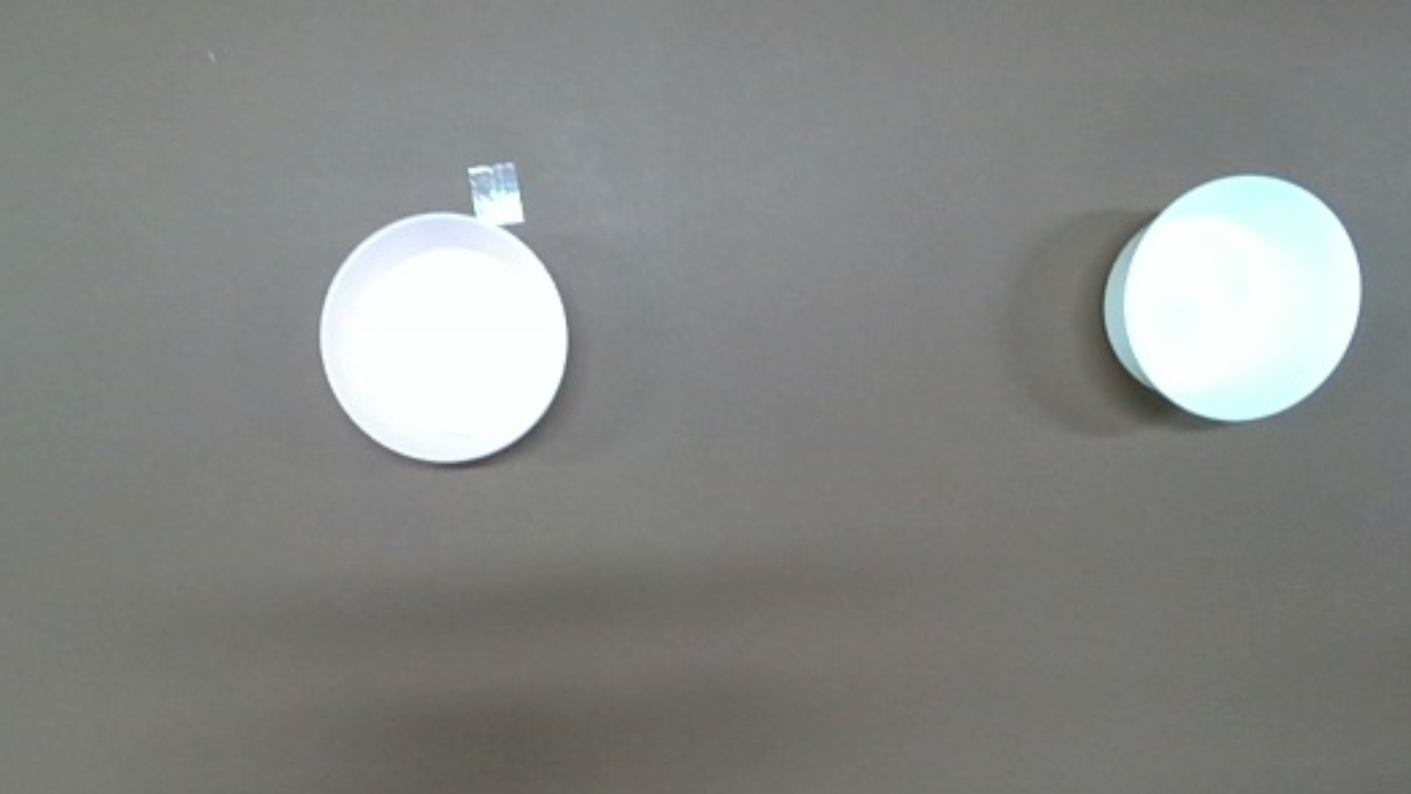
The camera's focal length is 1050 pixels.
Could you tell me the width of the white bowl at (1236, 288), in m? approx. 0.117 m
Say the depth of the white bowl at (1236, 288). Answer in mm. approx. 540 mm
